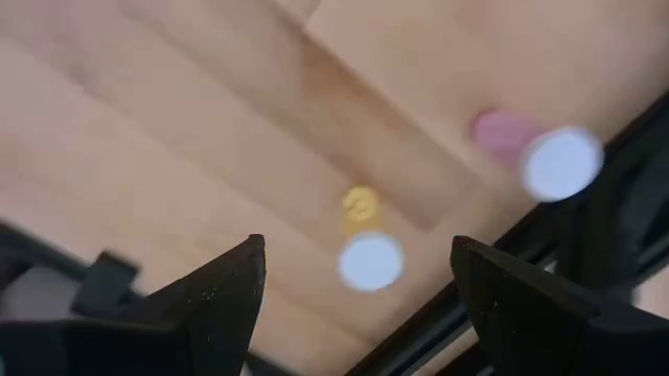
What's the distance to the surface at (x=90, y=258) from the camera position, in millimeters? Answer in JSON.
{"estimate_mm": 212}

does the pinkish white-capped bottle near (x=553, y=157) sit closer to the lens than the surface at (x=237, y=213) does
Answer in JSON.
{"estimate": true}

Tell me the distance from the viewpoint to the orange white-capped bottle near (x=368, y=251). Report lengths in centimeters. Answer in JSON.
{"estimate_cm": 13.5}

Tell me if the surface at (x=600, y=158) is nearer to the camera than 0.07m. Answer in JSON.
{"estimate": false}

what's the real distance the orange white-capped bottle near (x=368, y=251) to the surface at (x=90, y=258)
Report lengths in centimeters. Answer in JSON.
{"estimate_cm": 18.5}

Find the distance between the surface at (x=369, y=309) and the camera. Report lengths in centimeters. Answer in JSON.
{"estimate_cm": 23.3}

